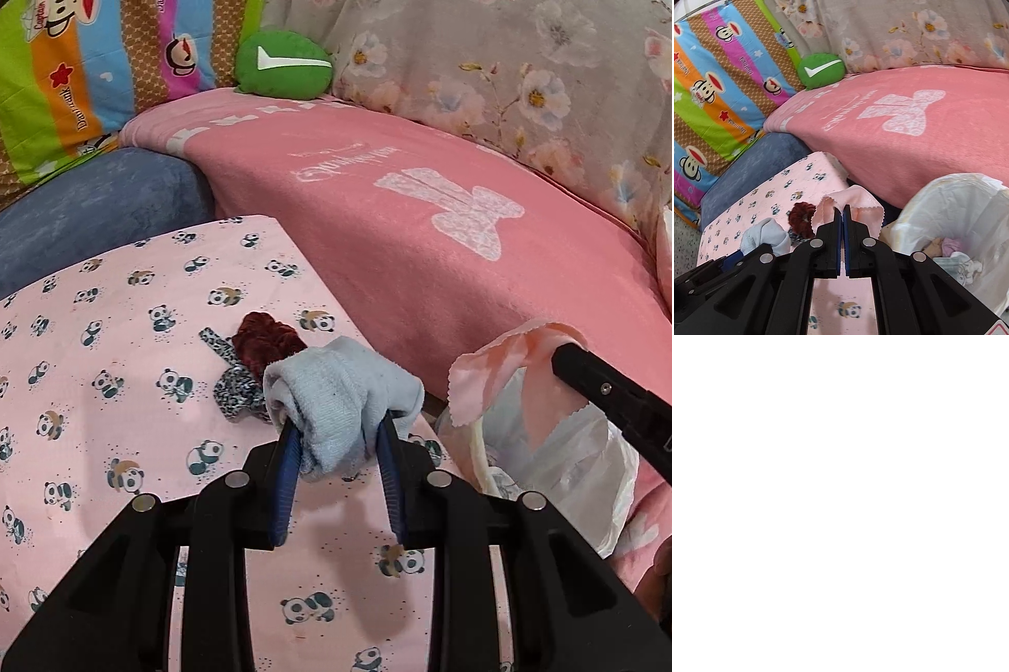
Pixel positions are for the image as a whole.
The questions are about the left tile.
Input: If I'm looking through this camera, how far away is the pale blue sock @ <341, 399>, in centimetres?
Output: 10.5
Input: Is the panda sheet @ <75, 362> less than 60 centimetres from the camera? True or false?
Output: true
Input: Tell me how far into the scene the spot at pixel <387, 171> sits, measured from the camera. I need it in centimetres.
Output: 48.0
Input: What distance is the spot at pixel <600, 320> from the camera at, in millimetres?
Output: 330
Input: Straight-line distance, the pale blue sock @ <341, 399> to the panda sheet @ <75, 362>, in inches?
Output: 11.4
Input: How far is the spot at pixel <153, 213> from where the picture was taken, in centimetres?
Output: 53.4
